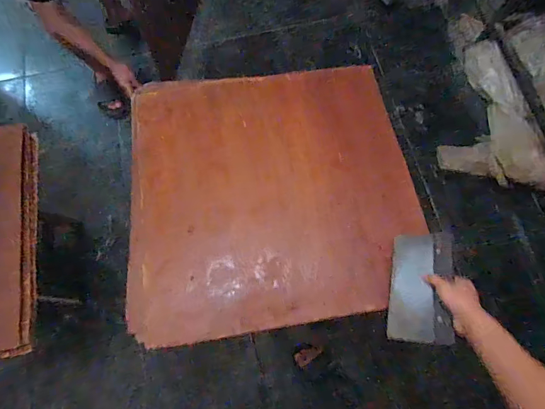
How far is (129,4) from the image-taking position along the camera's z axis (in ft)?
4.17

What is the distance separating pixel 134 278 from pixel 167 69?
1.03m

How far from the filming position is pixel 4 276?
121.1cm

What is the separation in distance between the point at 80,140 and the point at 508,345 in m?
1.64

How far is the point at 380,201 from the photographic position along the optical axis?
0.77 meters

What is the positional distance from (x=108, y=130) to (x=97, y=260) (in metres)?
0.56

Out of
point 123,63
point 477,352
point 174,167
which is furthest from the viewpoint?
point 123,63

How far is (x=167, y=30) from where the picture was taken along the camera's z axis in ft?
4.54

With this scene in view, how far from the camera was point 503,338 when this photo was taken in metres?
0.50

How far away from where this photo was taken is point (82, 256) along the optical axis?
1.45 metres

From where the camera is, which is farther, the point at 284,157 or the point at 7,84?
the point at 7,84

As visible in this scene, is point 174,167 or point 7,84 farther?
point 7,84

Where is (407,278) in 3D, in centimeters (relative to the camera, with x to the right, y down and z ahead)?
(24.8, 13.7, 66.9)

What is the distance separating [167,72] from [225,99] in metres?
0.74

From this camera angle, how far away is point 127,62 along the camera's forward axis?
136.9 cm

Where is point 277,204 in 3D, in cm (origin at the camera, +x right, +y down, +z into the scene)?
(1.1, 0.0, 77.2)

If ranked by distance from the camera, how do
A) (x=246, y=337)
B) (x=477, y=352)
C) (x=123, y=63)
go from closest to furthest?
(x=477, y=352)
(x=246, y=337)
(x=123, y=63)

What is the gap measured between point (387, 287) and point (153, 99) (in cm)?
66.2

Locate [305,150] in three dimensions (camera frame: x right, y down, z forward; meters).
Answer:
(0.076, -0.123, 0.826)

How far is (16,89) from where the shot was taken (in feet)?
5.39

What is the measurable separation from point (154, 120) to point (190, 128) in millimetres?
85

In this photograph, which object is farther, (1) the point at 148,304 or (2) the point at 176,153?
(2) the point at 176,153

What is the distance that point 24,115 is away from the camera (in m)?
1.58
